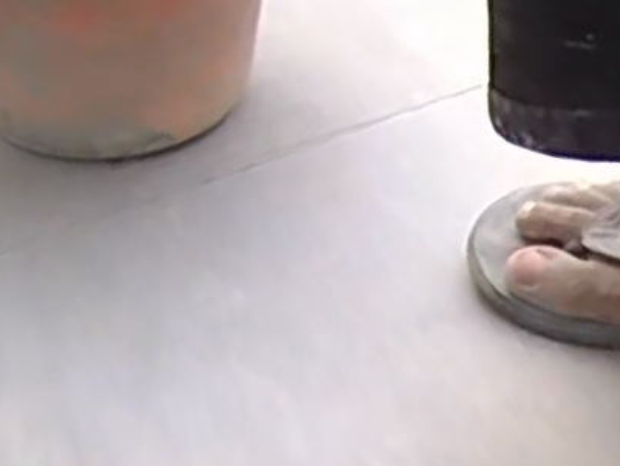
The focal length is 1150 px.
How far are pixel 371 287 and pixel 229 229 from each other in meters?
0.083

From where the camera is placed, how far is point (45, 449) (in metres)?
0.477

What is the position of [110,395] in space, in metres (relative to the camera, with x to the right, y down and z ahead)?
(-0.084, 0.068, 0.495)

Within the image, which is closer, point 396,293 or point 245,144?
point 396,293

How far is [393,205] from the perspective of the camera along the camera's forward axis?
59.0 cm

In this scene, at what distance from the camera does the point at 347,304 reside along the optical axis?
537 mm

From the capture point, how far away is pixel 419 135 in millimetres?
641

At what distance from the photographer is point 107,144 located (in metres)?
0.617

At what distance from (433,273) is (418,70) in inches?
7.75

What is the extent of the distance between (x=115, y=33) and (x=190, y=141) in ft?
0.299

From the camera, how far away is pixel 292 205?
23.34 inches

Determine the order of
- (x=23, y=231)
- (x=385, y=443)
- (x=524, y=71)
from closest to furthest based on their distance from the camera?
1. (x=524, y=71)
2. (x=385, y=443)
3. (x=23, y=231)

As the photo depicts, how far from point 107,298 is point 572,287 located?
0.213m

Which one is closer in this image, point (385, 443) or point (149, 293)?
point (385, 443)

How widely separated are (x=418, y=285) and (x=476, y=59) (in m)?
0.227

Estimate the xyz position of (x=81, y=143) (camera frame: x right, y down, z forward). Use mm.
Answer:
(-121, -48, 613)

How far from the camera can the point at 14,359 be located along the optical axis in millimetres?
510

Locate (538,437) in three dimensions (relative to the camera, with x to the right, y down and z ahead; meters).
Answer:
(0.094, 0.084, 0.476)

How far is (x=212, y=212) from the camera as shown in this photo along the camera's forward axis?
1.941ft

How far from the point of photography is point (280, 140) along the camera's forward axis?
64.2cm

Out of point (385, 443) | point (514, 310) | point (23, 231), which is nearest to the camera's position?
point (385, 443)

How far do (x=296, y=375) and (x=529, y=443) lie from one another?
10.4 centimetres

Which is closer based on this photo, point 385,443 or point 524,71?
point 524,71
